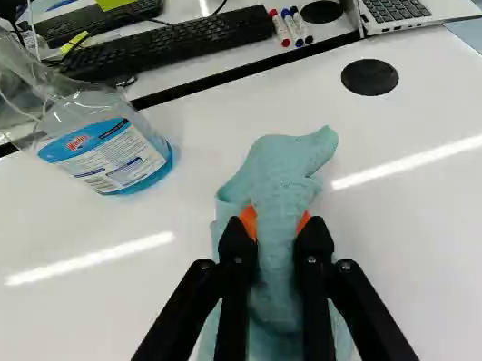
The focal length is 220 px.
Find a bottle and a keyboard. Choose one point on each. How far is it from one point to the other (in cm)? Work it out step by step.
Bottle: pixel (86, 131), depth ≈ 21.4 cm
Keyboard: pixel (388, 1), depth ≈ 42.7 cm
Gap in the image plane ≈ 51.5 cm
Depth gap = 42.7 − 21.4 = 21.3 cm
Total distance = √(gap in the image plane² + depth gap²) = √(51.5² + 21.3²) = 55.7 cm
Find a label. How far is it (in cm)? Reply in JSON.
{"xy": [108, 155], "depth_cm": 24.2}
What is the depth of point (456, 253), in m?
0.221
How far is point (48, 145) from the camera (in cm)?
20.6
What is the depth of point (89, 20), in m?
0.550
